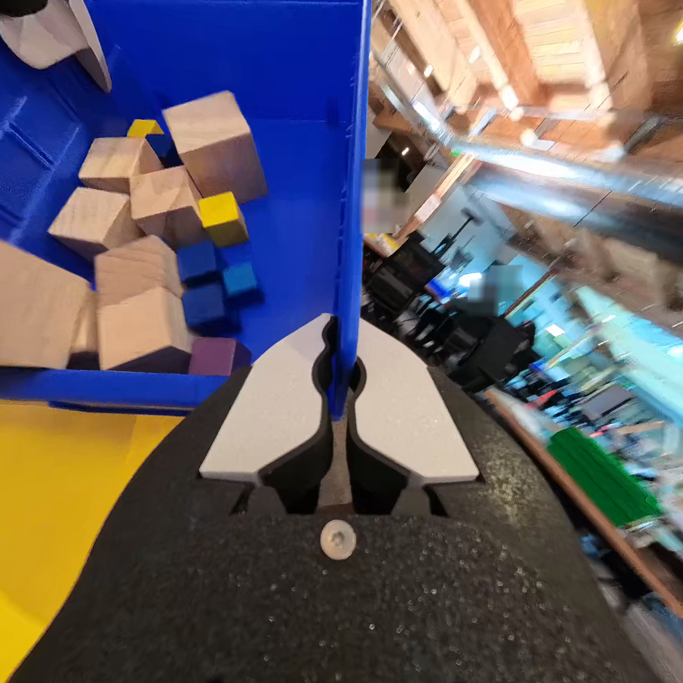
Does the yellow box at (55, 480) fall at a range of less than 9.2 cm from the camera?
no
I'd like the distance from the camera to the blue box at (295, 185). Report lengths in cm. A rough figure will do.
24
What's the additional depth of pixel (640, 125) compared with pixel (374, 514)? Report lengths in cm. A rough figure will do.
283
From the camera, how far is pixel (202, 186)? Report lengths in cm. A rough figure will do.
21
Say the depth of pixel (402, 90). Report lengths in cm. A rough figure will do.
452
